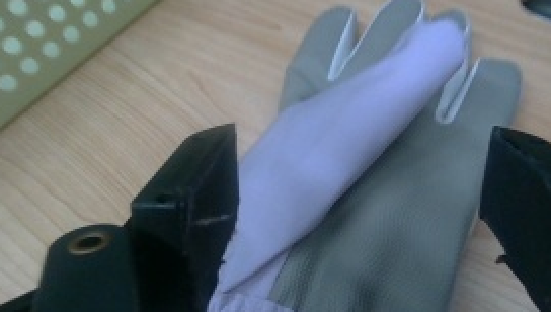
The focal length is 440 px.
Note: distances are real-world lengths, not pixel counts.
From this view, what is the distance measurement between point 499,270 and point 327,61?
0.129 meters

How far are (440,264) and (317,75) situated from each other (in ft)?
0.371

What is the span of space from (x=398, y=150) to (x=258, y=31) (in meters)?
0.136

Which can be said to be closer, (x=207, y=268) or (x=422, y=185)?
(x=207, y=268)

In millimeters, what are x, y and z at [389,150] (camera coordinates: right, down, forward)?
(49, -2, 186)

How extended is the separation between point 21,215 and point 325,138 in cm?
16.1

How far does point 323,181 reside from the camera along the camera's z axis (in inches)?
6.39

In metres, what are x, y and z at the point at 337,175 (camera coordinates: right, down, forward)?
(0.023, 0.007, 0.163)

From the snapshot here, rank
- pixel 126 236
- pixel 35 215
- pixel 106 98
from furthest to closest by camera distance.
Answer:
pixel 106 98 > pixel 35 215 > pixel 126 236

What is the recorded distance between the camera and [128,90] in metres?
0.268

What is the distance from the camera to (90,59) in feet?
0.948

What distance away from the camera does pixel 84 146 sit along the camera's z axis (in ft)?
0.816

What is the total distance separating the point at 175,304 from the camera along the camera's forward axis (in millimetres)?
76

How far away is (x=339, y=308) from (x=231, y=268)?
0.131 ft

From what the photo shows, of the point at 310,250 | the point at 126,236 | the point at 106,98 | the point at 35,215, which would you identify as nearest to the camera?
the point at 126,236

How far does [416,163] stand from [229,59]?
0.450 feet

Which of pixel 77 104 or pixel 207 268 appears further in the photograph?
pixel 77 104

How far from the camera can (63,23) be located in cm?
26.4

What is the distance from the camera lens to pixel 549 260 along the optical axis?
71 millimetres

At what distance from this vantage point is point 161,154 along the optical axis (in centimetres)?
23.7

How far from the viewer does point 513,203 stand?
0.271ft

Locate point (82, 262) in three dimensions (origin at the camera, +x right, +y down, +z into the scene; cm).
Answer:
(-2.8, 1.5, 6.7)

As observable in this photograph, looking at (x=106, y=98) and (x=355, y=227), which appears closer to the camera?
(x=355, y=227)
